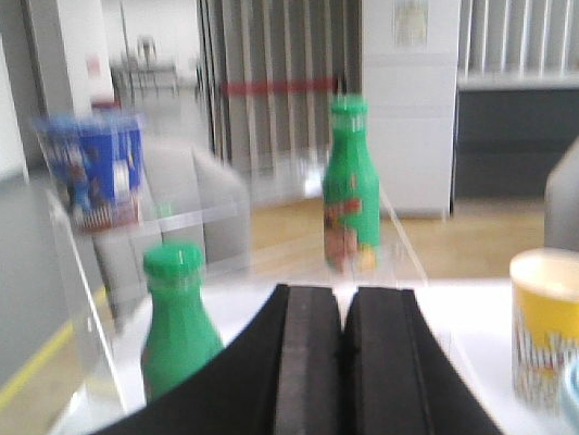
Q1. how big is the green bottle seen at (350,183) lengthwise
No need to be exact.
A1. Approximately 7 in.

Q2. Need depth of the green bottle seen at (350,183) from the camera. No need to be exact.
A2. Approximately 22 in.

